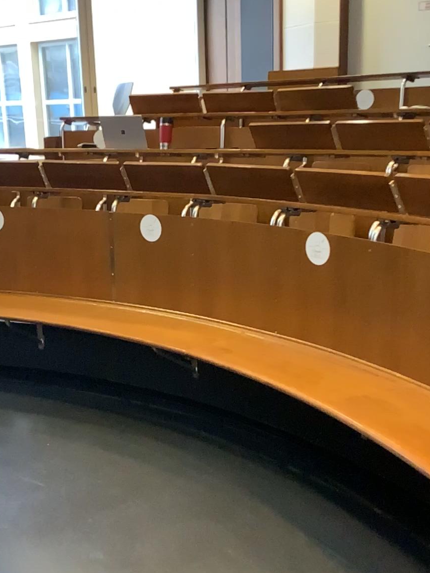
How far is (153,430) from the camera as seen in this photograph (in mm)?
3811

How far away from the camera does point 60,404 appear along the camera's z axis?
13.6ft

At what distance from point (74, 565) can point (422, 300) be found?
1.54m

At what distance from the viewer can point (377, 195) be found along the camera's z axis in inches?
129

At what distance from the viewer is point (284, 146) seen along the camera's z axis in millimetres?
4573

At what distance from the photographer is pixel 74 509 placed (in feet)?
10.0

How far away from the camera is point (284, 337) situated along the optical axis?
11.7 feet

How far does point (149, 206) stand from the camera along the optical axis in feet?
13.4

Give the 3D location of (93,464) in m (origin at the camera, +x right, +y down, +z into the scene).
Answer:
(-0.53, 0.78, 3.45)

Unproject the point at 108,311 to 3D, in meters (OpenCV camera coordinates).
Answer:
(-0.55, 0.13, 4.07)

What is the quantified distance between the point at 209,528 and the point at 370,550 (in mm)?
579

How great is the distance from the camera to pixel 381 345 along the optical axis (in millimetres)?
3135

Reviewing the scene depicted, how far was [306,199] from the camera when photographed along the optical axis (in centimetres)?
356

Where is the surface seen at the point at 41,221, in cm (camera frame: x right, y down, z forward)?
(-97, -36, 445)

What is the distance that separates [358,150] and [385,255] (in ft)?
4.05
